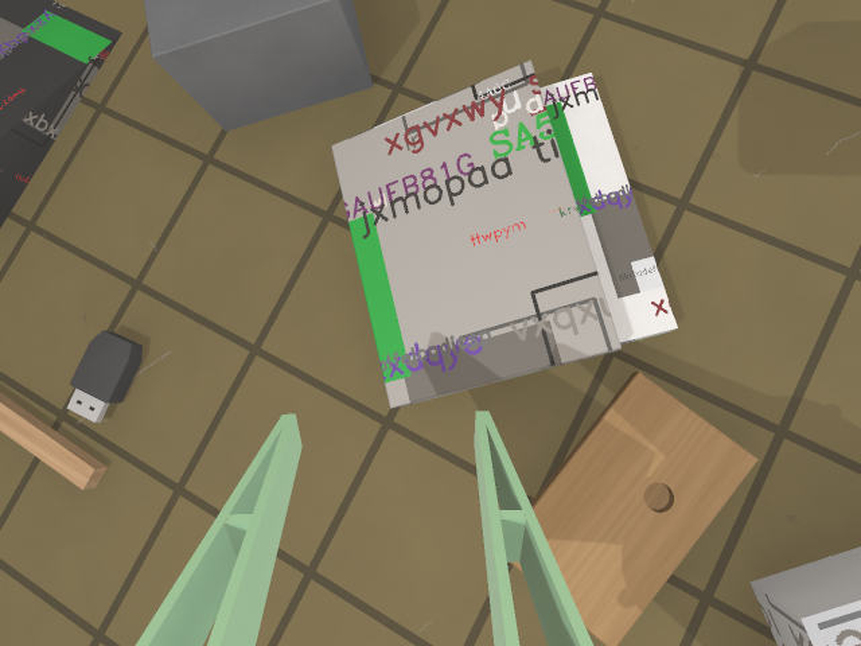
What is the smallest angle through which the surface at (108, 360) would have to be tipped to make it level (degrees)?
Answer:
0°.
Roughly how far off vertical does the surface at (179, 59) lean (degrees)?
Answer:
0°.
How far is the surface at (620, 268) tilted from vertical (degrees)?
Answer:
90°.
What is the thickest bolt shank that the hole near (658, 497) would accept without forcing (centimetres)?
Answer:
0.9cm.
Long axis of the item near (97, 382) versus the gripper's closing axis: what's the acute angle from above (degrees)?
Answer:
66°.
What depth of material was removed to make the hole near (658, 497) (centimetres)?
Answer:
0.5cm.
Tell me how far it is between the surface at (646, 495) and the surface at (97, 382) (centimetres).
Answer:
20.4cm.
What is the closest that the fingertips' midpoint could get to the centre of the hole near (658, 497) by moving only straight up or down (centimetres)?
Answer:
7.9cm.
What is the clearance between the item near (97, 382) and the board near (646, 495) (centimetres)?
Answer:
15.4cm.
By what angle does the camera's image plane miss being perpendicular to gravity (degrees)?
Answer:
12°.
